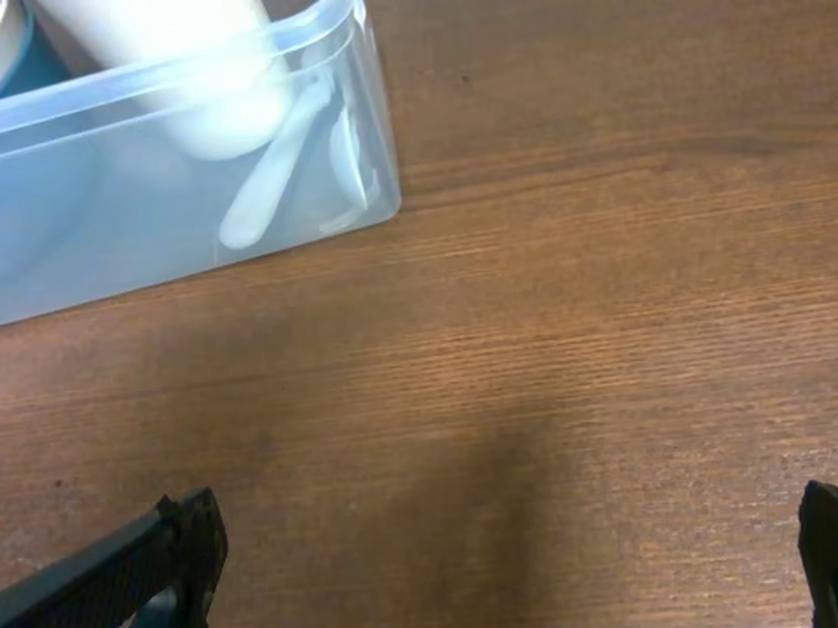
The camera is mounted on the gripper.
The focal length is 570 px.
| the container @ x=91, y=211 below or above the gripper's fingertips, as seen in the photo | above |
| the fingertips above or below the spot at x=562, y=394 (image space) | below |
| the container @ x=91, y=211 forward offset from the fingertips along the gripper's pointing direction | 122 millimeters |
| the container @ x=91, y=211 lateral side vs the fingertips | left |
